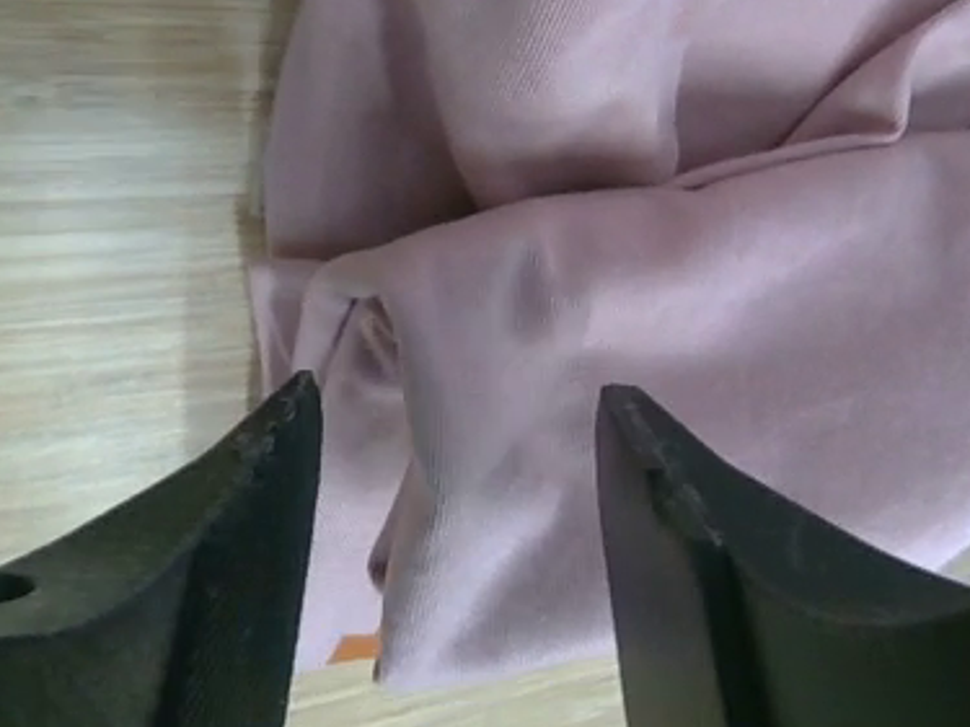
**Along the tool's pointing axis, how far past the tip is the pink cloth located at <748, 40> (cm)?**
7.0 cm

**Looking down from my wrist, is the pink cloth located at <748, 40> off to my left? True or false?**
false

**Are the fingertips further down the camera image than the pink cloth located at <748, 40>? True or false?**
true

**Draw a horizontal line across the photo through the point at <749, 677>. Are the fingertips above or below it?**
above

